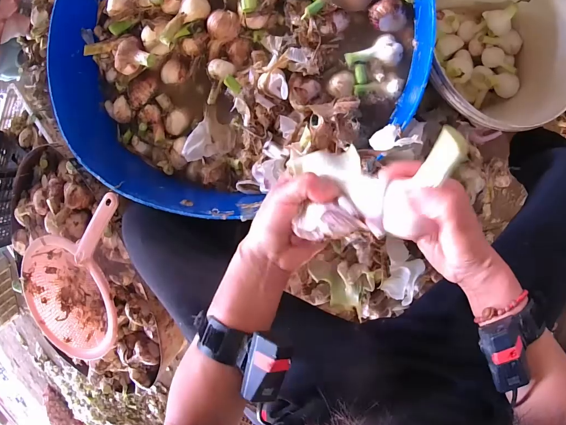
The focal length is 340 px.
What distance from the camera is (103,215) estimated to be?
47.0 cm

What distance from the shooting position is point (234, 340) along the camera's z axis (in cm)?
29.4

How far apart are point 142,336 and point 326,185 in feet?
1.919

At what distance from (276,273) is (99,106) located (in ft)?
1.696

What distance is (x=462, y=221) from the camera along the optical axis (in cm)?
23.7

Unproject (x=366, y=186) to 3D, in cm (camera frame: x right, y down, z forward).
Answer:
(6.8, -2.1, 26.9)

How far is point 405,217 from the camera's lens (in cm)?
24.8

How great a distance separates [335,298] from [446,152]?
0.437m

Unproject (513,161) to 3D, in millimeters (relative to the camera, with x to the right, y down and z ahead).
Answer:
(406, -88, 494)

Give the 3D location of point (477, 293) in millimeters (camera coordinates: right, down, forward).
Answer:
(173, 77, 264)

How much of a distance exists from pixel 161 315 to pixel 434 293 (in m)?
0.458

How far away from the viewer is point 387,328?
0.390 meters

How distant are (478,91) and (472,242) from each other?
22.25 inches

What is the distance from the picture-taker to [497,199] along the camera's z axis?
29.06 inches

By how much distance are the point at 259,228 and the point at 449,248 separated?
164 mm

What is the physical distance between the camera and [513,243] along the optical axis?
1.214 feet

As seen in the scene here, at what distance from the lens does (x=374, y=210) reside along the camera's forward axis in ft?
0.850

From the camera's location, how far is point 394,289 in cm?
52.1
